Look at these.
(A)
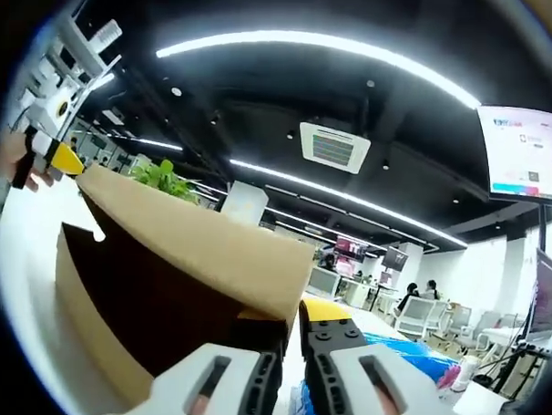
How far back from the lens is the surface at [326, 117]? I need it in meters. approximately 2.3 metres
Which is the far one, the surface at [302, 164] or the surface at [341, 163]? the surface at [302, 164]
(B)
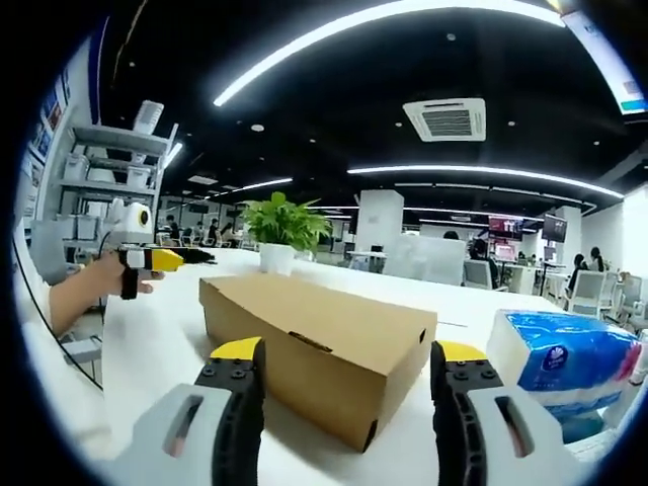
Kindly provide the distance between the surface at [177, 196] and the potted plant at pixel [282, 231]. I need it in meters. approximately 6.2 metres
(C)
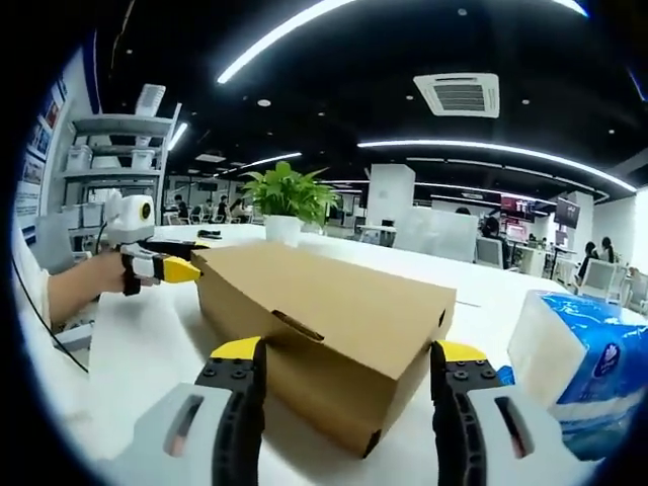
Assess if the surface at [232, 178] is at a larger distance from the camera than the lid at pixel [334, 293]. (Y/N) Y
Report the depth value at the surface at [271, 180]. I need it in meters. approximately 0.7 metres
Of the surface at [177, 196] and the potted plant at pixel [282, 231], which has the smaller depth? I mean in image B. the potted plant at pixel [282, 231]
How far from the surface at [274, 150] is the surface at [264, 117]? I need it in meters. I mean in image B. approximately 1.1 metres
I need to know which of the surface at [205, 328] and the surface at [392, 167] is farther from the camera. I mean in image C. the surface at [392, 167]
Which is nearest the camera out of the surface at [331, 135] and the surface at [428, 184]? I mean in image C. the surface at [331, 135]
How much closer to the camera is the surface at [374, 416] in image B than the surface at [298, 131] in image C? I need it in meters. 3.8 metres
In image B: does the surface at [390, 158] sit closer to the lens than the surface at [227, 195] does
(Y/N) Y
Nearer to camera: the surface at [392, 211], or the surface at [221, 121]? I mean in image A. the surface at [221, 121]
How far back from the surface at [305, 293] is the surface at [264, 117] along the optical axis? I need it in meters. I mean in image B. approximately 2.4 metres
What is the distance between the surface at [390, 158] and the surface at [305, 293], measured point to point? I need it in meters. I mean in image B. approximately 4.0 metres
